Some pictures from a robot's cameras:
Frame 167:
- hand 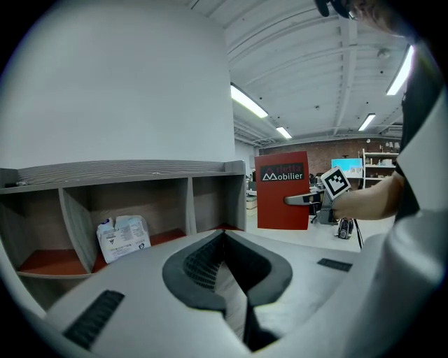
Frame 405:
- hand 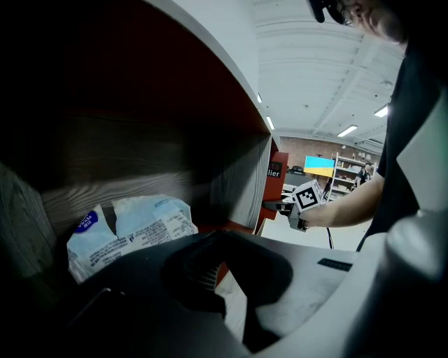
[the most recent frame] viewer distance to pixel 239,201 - 0.8 feet
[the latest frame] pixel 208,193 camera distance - 0.9 feet
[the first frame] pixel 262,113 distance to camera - 6.2 feet
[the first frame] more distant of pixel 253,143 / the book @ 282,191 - pixel 253,143
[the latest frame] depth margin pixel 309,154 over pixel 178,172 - 11.5 feet
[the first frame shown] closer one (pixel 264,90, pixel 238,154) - pixel 264,90
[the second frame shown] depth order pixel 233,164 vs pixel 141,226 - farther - pixel 233,164
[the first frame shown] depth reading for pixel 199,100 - 1.4 feet
